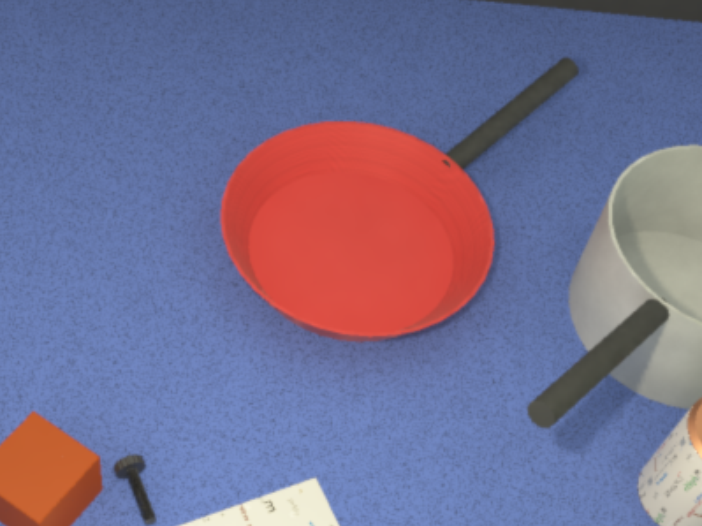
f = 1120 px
> The bolt near x=132, y=472 or the pan near x=368, y=222: which one is nearer the camera?
the bolt
> What's the z-distance of the point at x=217, y=285 from the camera? (in mm)
974 mm
> Give me the range from the camera to the point at x=117, y=37. (in mm)
1143 mm
> Check whether the distance from the camera to the point at x=396, y=423 exceeds 1500 mm. Answer yes or no.
no
> What distance is the point at x=342, y=296 from the camera at? (in mm)
982 mm
> depth of the point at x=632, y=227
(in mm)
1068 mm
> Please tell me the depth of the point at x=460, y=164 as seen from the camera. (in mm)
1045 mm
